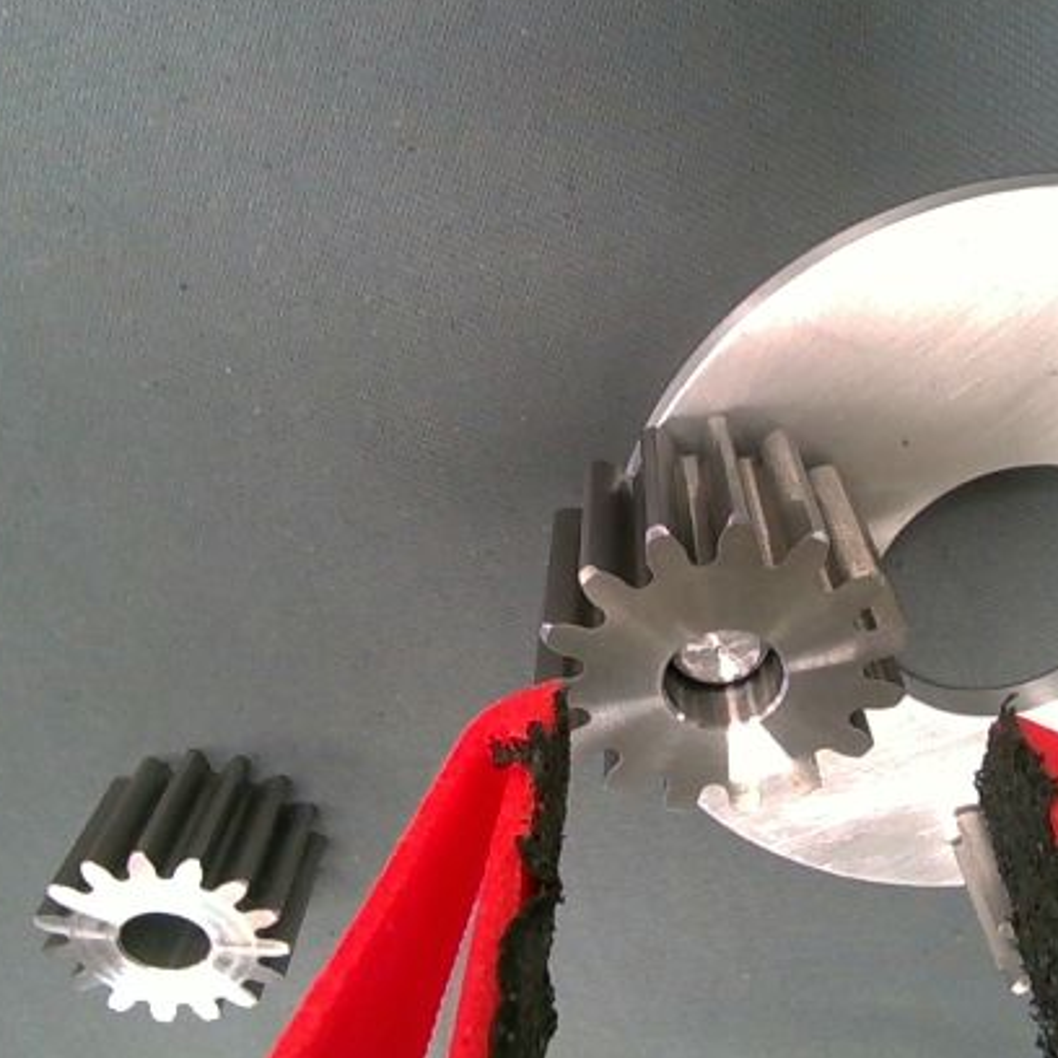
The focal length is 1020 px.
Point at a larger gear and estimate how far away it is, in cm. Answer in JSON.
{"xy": [722, 605], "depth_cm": 12.8}
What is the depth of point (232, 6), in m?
0.13
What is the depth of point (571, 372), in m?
0.15
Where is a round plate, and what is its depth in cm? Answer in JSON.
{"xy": [968, 338], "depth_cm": 14.8}
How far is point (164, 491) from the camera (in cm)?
15.9
